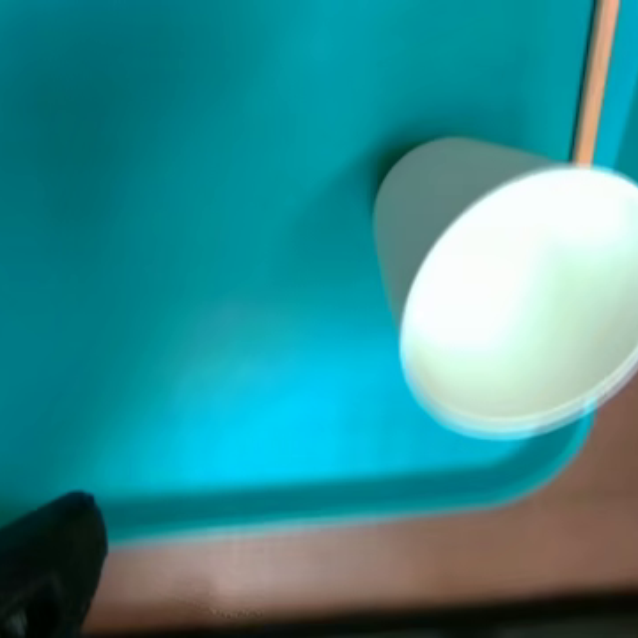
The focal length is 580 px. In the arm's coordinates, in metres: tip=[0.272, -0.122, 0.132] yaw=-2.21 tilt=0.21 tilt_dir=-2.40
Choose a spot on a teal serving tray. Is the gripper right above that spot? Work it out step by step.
Teal serving tray: pixel (103, 321)
Where the gripper would land: (302, 235)
Error right in the picture ~ -0.077 m
Error up in the picture ~ -0.029 m
Picture right, in the arm's axes = (cos(yaw), sin(yaw)) = (cos(-2.21), sin(-2.21)) = (-0.597, -0.803)
Picture up, in the arm's axes = (-sin(yaw), cos(yaw)) = (0.803, -0.597)
Move = error right * picture right + error up * picture up = -0.077 * (-0.597, -0.803) + (-0.029) * (0.803, -0.597) = (0.023, 0.079) m
Target = tip + move = (0.272, -0.122) + (0.023, 0.079) = (0.295, -0.043) m
Length of the move = sqrt(0.023**2 + 0.079**2) = 0.082 m
Lined up (within 0.02 m)? 0.082 >= 0.02, so no
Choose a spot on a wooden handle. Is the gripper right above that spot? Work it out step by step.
Wooden handle: pixel (592, 121)
Where the gripper would land: (302, 235)
Error right in the picture ~ 0.109 m
Error up in the picture ~ 0.040 m
Picture right, in the arm's axes = (cos(yaw), sin(yaw)) = (cos(-2.21), sin(-2.21)) = (-0.597, -0.803)
Picture up, in the arm's axes = (-sin(yaw), cos(yaw)) = (0.803, -0.597)
Move = error right * picture right + error up * picture up = 0.109 * (-0.597, -0.803) + 0.040 * (0.803, -0.597) = (-0.033, -0.111) m
Target = tip + move = (0.272, -0.122) + (-0.033, -0.111) = (0.239, -0.233) m
Length of the move = sqrt((-0.033)**2 + (-0.111)**2) = 0.116 m
Lined up (within 0.02 m)? 0.116 >= 0.02, so no
